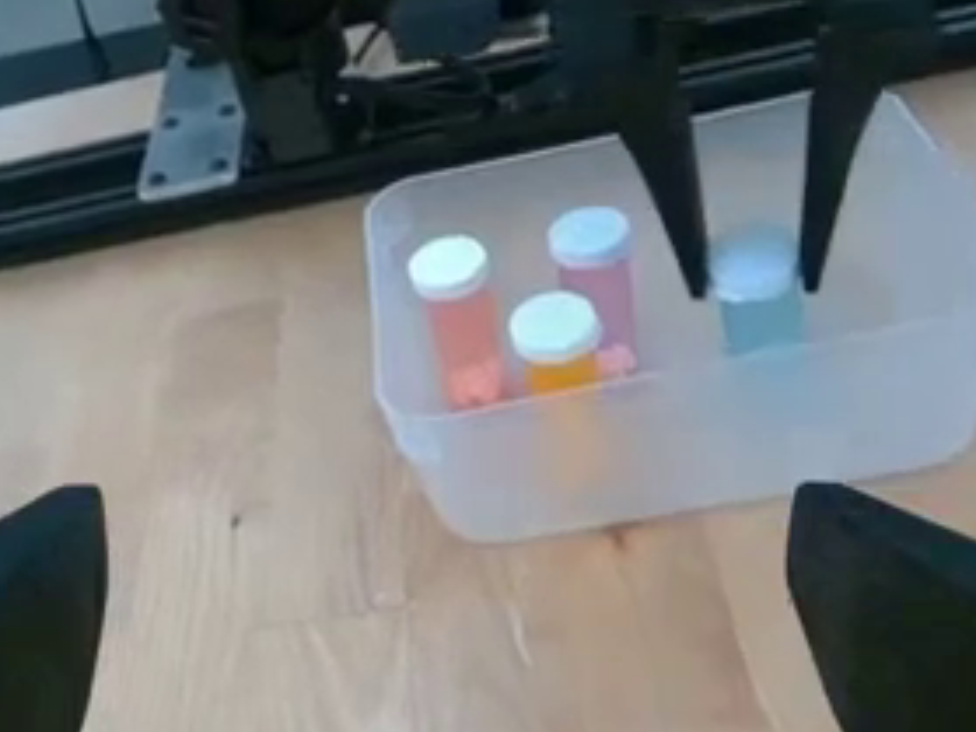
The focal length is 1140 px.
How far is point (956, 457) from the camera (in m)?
0.343
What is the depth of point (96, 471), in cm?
43.1
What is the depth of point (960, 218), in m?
0.336
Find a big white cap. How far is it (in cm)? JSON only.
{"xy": [589, 239], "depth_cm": 36.4}
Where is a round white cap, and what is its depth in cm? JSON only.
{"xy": [557, 320], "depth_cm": 33.9}
